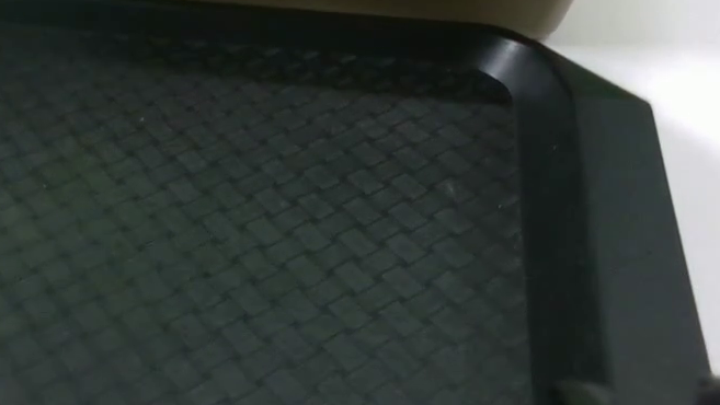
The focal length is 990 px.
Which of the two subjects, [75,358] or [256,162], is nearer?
[75,358]

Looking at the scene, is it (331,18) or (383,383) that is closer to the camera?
(383,383)

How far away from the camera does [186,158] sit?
1.102ft

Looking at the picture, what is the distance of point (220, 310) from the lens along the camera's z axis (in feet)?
0.939

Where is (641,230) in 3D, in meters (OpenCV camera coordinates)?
(0.077, 0.008, 0.279)

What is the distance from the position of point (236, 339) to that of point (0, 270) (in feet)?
0.250

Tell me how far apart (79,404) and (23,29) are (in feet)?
0.624

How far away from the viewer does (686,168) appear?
35.6 centimetres

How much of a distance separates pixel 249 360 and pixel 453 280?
68mm

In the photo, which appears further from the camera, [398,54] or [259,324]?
[398,54]

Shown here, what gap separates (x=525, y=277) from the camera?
0.996 ft

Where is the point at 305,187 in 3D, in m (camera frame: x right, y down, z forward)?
(-0.018, -0.005, 0.329)

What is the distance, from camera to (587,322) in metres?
0.260

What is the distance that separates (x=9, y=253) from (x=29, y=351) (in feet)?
0.133

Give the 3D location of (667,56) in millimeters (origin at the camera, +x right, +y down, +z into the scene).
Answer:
(122, -58, 407)

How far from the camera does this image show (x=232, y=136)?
1.137 ft

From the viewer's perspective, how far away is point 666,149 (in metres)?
0.363

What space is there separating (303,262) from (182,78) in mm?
107

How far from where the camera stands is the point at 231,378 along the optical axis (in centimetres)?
26.8

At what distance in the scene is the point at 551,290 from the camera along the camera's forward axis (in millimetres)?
290

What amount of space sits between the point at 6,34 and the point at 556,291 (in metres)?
0.239
